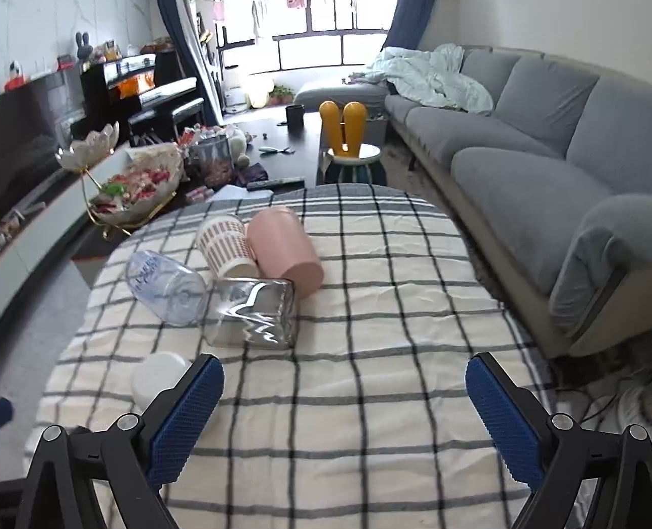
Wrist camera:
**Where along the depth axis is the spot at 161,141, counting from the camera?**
213.3 centimeters.

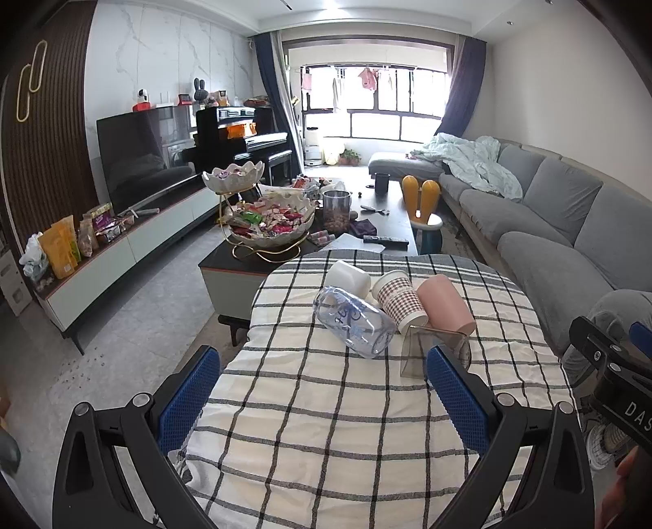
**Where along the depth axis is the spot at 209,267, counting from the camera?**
72.5 centimeters.

